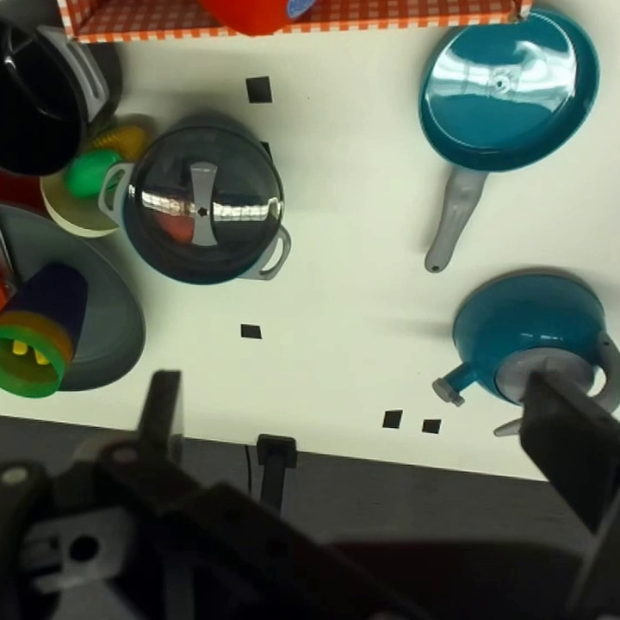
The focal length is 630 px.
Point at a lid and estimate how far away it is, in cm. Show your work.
Location: (203, 203)
Endpoints: (131, 186), (279, 225)
Apparent span = sqrt((279 - 131)^2 + (225 - 186)^2) = 153 px
Physical span: about 11.1 cm
Depth = focal length * physical span / apparent span = 630 * 11.1 / 153 = 45.7 cm
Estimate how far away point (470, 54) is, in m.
0.438
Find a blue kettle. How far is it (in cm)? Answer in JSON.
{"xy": [529, 321], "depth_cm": 52.6}
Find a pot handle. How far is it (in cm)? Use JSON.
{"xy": [468, 179], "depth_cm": 48.1}
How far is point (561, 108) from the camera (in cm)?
44.8
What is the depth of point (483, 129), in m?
0.471
